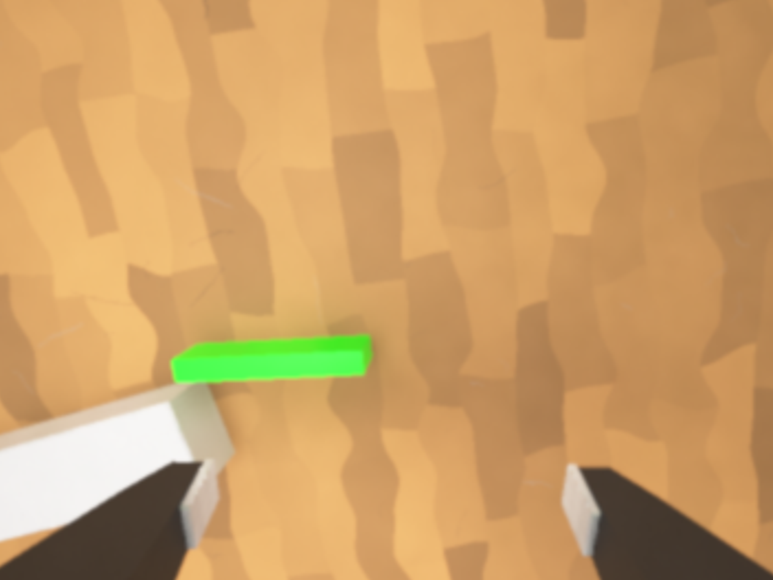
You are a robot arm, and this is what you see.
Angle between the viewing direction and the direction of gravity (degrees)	12
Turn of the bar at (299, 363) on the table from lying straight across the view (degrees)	5
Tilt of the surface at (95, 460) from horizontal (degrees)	0
